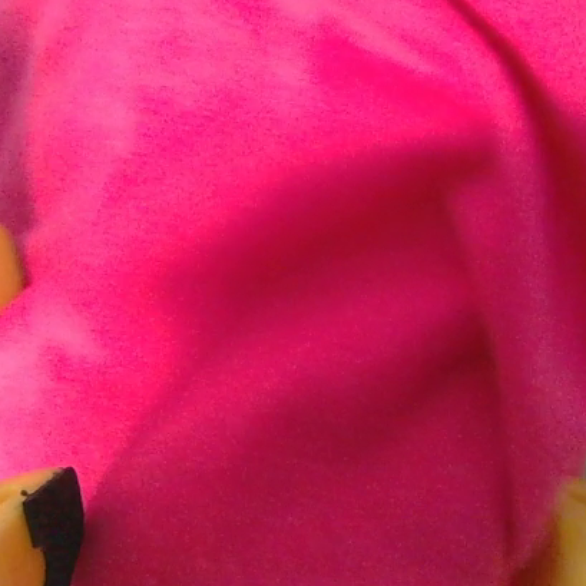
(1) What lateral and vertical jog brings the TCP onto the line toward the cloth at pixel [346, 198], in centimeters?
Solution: 0.9 right and 4.4 up
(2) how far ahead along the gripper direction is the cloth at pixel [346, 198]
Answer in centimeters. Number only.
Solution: 2.3
